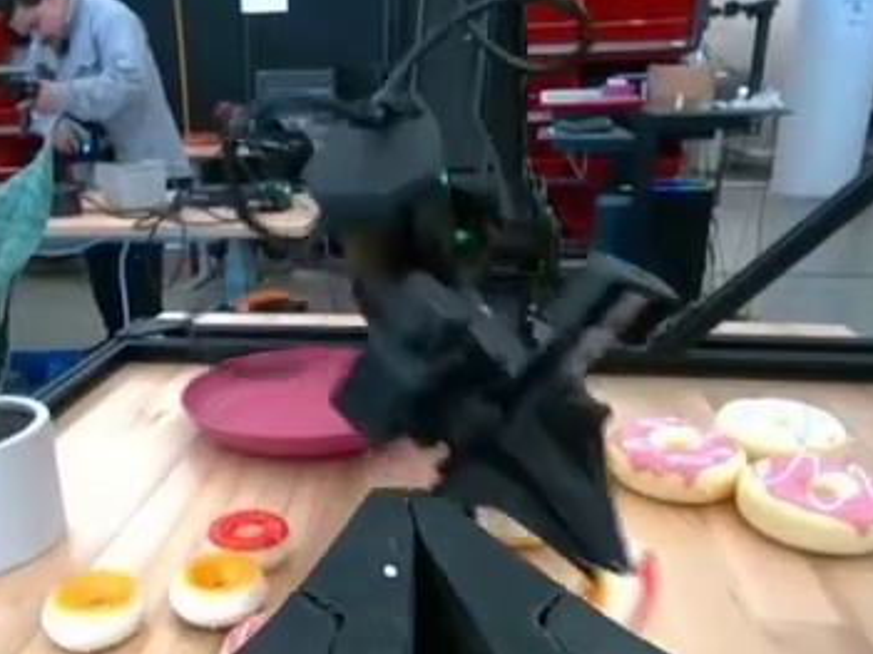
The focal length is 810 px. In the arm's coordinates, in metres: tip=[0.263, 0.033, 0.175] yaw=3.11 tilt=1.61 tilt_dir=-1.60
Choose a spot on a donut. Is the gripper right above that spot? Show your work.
Donut: pixel (817, 503)
Spot straight below the gripper: below the picture
Gap right in the picture ≈ 0.253 m
Gap up in the picture ≈ 0.304 m
Picture right, in the arm's axes = (cos(yaw), sin(yaw)) = (cos(3.11), sin(3.11)) = (-1.000, 0.032)
Picture up, in the arm's axes = (-sin(yaw), cos(yaw)) = (-0.032, -1.000)
Move = gap right × picture right + gap up × picture up = 0.253 × (-1.000, 0.032) + 0.304 × (-0.032, -1.000) = (-0.263, -0.296) m
Goal = tip + move = (0.263, 0.033) + (-0.263, -0.296) = (0.000, -0.263) m
Length of the move = √((-0.263)² + (-0.296)²) = 0.396 m
Lined up (within 0.02 m)? 0.396 ≥ 0.02, so no
